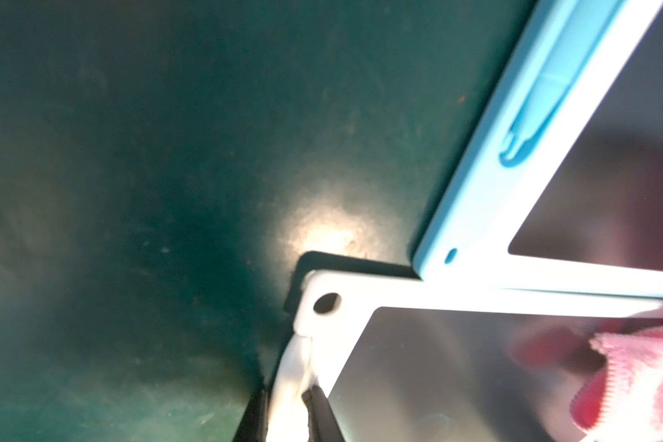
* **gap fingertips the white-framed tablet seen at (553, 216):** 9.1 cm
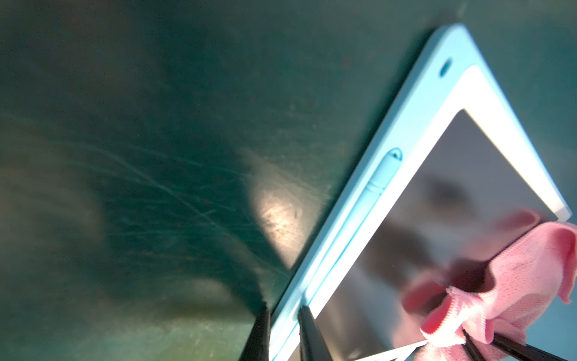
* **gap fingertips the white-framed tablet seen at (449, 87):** 9.9 cm
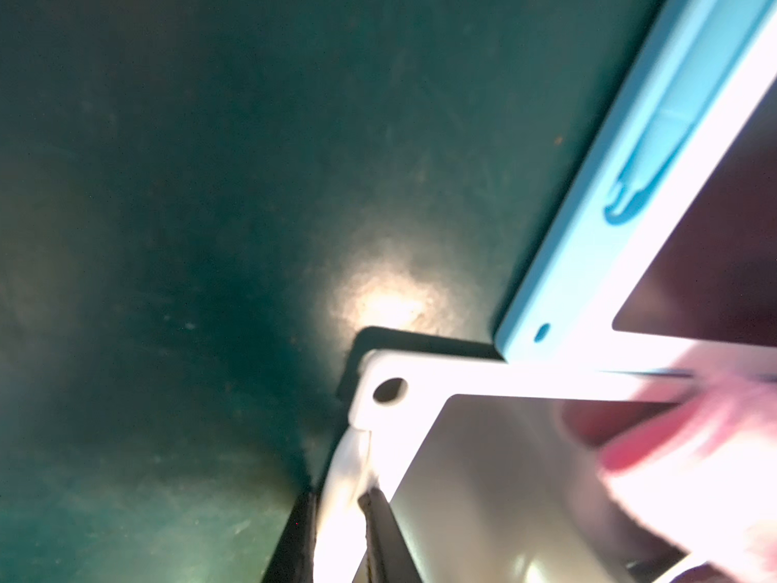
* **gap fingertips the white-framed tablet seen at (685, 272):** 9.8 cm
